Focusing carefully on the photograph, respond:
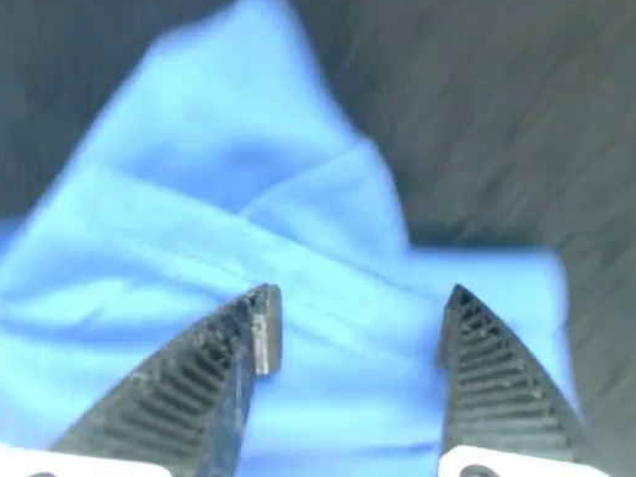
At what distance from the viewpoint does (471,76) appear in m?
0.161

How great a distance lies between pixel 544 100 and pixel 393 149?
0.046 meters

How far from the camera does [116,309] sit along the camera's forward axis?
0.461 ft

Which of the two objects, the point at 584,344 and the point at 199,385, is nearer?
the point at 199,385

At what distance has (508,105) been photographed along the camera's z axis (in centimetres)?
16.2

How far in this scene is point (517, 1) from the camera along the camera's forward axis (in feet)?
0.514

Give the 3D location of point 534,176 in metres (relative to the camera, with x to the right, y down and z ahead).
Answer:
(0.065, -0.019, 0.166)

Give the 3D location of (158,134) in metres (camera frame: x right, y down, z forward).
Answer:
(-0.040, -0.026, 0.140)

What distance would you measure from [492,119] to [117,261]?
11.2cm

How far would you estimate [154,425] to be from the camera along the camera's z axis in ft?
0.296

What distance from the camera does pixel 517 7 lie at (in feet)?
0.515

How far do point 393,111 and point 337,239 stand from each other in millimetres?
45

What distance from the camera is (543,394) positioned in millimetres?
97

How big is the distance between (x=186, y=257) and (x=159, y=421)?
5.7 cm

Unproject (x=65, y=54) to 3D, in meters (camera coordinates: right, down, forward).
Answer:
(-0.074, -0.054, 0.163)

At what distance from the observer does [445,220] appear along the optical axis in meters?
0.169

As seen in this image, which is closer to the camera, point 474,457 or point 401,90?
point 474,457

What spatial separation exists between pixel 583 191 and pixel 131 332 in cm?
13.4

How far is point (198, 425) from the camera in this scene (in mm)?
91
